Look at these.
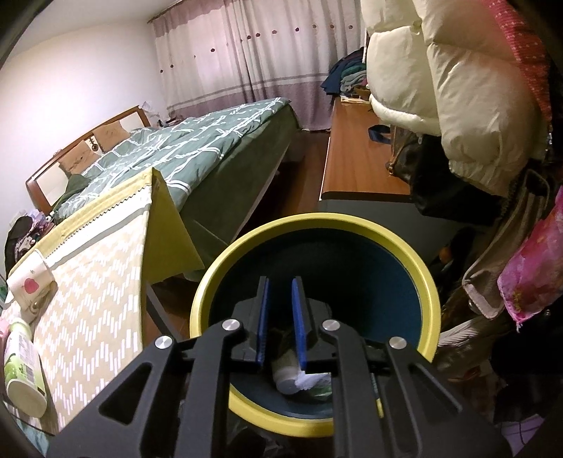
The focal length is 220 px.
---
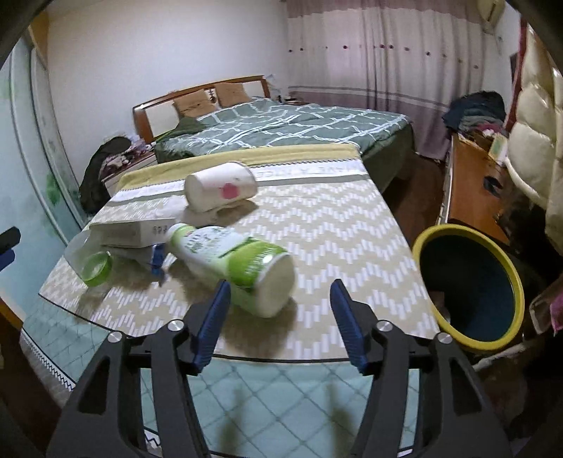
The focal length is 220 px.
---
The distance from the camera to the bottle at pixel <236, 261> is fifteen centimetres.
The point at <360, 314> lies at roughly eight centimetres from the camera.
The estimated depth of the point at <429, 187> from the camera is one hundred seventy-three centimetres.
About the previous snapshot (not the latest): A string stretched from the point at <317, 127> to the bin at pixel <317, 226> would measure two hundred sixty-nine centimetres.
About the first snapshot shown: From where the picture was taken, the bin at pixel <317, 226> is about twenty-six centimetres away.
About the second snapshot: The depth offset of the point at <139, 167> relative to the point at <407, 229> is thirty-six centimetres.
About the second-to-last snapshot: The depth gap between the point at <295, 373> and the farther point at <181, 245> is twenty-four centimetres.
